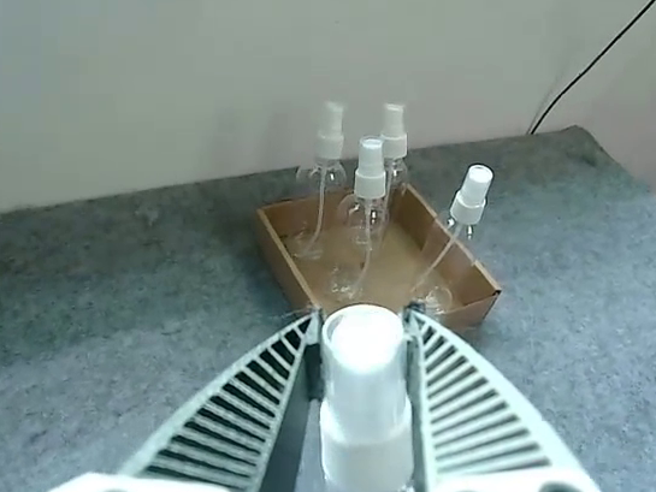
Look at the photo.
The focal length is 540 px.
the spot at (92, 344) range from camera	36.9 cm
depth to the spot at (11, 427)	32.5 cm
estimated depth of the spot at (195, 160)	53.1 cm
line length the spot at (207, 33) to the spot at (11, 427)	31.5 cm
